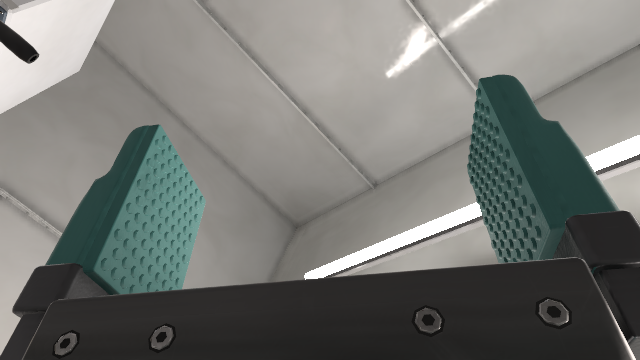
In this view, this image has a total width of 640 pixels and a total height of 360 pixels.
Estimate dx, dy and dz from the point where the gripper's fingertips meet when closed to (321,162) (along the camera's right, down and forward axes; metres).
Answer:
(0.009, -0.103, 2.455)

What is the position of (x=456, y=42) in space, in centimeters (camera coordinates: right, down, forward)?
(64.4, -64.9, 187.9)

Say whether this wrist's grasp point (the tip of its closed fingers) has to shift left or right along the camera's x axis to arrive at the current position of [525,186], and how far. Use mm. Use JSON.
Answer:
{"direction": "right", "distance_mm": 44}

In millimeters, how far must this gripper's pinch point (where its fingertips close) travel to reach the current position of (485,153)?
50

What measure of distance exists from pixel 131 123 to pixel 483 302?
2.713 m

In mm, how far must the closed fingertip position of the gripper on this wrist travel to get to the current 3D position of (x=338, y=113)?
2222

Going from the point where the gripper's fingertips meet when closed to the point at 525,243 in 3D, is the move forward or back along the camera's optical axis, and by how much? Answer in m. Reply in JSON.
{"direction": "back", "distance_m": 0.042}

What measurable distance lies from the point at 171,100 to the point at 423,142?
5.434 feet

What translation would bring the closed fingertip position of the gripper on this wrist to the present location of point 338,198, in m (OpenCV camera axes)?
(0.127, 0.138, 2.606)

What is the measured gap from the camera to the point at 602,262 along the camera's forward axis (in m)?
0.067

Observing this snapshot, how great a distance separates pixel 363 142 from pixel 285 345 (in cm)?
235.6

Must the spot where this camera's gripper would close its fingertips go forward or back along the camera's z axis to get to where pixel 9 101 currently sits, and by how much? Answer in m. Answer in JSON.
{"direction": "forward", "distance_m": 0.828}

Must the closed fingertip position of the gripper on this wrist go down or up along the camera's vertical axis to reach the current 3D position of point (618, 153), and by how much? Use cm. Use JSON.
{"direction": "up", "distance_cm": 5.3}

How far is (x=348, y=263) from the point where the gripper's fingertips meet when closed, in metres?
1.423

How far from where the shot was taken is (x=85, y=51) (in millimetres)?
1085

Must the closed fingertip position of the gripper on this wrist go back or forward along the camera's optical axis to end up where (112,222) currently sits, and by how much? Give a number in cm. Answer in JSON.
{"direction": "back", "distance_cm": 3.4}

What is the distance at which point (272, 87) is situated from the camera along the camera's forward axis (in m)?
2.348

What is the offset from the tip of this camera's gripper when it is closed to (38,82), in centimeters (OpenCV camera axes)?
(-71.0, -23.5, 87.3)

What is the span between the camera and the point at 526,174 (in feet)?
0.278

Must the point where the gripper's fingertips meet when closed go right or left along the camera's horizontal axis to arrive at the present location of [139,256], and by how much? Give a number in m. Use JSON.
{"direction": "left", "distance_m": 0.048}
